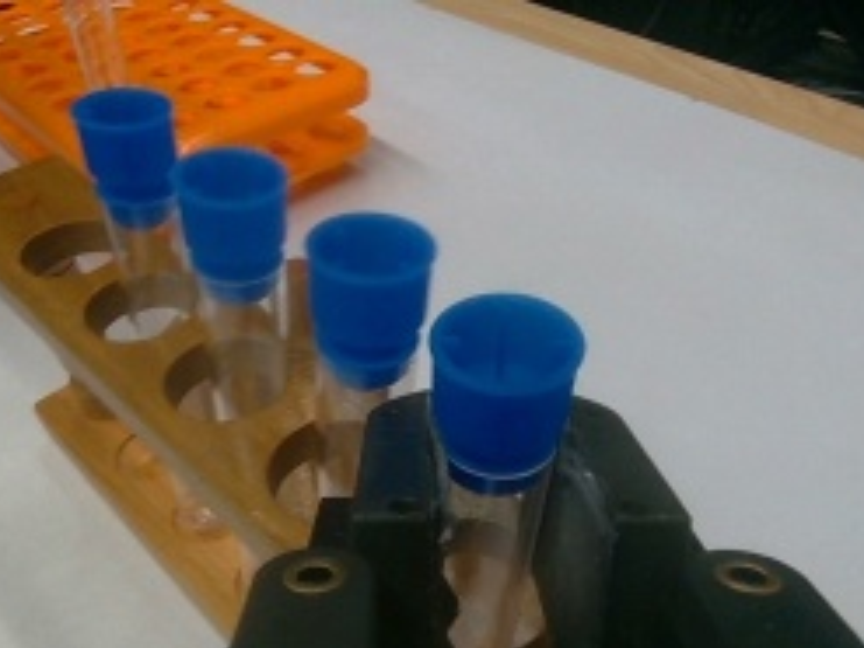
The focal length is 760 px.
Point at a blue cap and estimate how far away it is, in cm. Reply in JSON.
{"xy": [369, 250], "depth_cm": 8.2}
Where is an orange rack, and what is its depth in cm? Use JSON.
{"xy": [260, 89], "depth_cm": 31.7}
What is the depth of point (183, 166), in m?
0.109
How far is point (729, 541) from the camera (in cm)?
21.1
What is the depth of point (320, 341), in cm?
8.5
